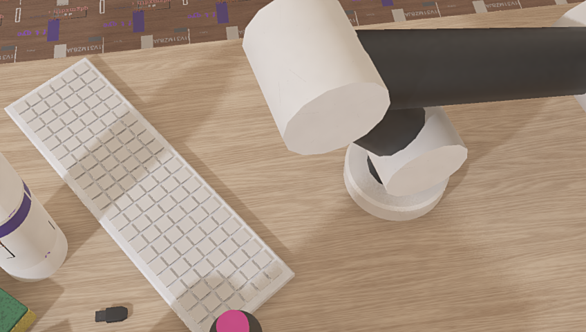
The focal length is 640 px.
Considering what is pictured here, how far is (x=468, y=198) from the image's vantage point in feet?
2.657

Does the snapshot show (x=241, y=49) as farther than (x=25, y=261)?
Yes

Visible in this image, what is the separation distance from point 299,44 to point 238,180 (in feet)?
1.063

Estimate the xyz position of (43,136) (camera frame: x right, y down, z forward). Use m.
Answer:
(-0.324, -0.038, 0.836)

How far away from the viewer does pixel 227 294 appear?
28.79 inches

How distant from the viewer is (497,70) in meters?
0.623

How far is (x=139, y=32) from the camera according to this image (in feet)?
5.887

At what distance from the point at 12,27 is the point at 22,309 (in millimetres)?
1319

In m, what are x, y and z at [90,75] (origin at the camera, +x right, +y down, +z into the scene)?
(-0.277, -0.125, 0.885)

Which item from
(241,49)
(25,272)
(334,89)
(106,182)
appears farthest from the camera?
(241,49)

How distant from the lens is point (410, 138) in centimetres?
67.3

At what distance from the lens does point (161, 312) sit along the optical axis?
738 mm

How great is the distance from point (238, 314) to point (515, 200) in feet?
1.312

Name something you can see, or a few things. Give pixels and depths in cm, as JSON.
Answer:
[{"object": "keyboard", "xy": [149, 198], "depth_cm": 79.2}, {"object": "USB stick", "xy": [112, 315], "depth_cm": 73.0}]

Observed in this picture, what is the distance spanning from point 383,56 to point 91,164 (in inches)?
16.87

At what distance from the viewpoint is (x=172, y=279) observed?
0.741m

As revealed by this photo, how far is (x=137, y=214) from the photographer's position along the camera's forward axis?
0.781 metres

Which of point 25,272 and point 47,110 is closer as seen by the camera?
point 25,272
